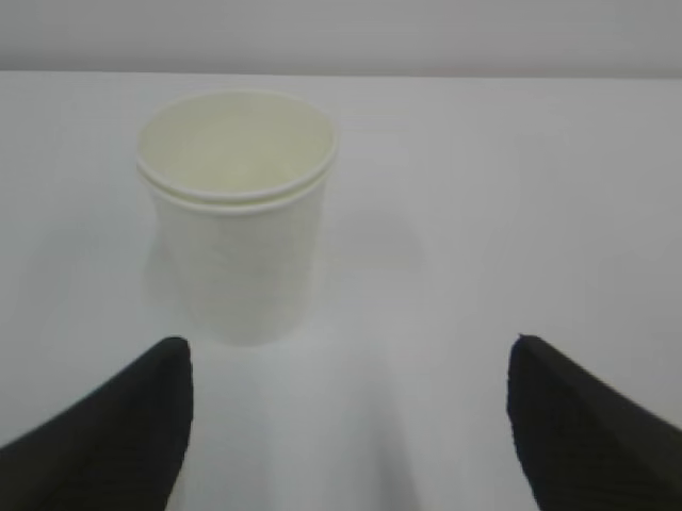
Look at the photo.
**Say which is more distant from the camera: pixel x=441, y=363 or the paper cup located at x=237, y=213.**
Pixel x=441, y=363, it's more distant.

